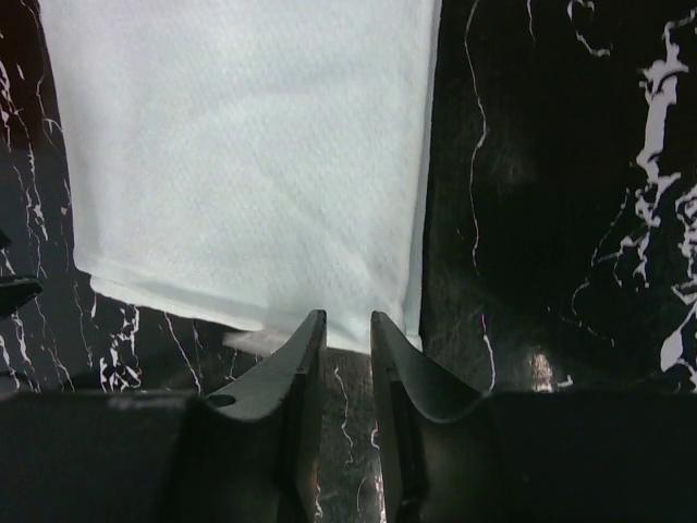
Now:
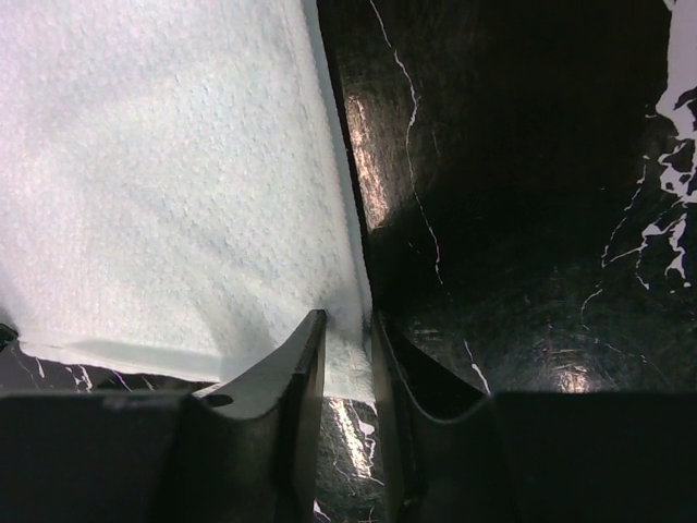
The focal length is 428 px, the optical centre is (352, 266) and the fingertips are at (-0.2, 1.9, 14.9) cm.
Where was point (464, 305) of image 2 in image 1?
[487, 284]
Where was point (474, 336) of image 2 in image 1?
[490, 310]
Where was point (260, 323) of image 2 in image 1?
[319, 280]
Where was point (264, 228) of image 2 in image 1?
[353, 202]
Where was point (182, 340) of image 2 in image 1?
[239, 288]
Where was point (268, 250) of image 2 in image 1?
[352, 219]
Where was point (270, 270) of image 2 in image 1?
[350, 235]
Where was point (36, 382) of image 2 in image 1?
[82, 322]
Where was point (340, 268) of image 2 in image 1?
[401, 241]
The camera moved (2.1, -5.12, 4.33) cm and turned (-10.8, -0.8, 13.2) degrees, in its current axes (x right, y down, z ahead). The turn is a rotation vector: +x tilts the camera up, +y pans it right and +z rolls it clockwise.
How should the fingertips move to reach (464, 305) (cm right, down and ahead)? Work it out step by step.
In image 1: (487, 284)
Lens distortion: small
Corrected for the turn = (487, 284) rotated by (10.8, 0.8, -13.2) degrees = (487, 171)
Disparity in y = 171 - 305 = -134 px
Pixels from centre = 171 - 266 = -95 px
Depth = (focal length * move down - pixels from centre * move ahead) / disparity = (428 * (-5.12) - (-95) * 4.33) / (-134) = (-2191.36 - (-411.35)) / (-134) = -1780.01 / (-134) = 13.3 cm
Right of the camera = (x - centre x) * depth / focal length = (464 - 352) * 13.3 / 428 = 3.5 cm
Down from the camera = (y - centre y) * depth / focal length = (305 - 266) * 13.3 / 428 = 1.2 cm
From the fingertips = (right, down, depth) - fingertips = (3.5, 1.2, 13.3) - (-0.2, 1.9, 14.9) = (3.7, -0.7, -1.6) cm
Would the fingertips close on that exact spot? maybe
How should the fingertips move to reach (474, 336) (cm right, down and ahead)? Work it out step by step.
In image 1: (490, 310)
Lens distortion: small
Corrected for the turn = (490, 310) rotated by (10.8, 0.8, -13.2) degrees = (495, 196)
Disparity in y = 196 - 336 = -140 px
Pixels from centre = 196 - 266 = -70 px
Depth = (focal length * move down - pixels from centre * move ahead) / disparity = (428 * (-5.12) - (-70) * 4.33) / (-140) = (-2191.36 - (-303.1)) / (-140) = -1888.26 / (-140) = 13.5 cm
Right of the camera = (x - centre x) * depth / focal length = (474 - 352) * 13.5 / 428 = 3.8 cm
Down from the camera = (y - centre y) * depth / focal length = (336 - 266) * 13.5 / 428 = 2.2 cm
From the fingertips = (right, down, depth) - fingertips = (3.8, 2.2, 13.5) - (-0.2, 1.9, 14.9) = (4.0, 0.3, -1.4) cm
Would the fingertips close on that exact spot? maybe
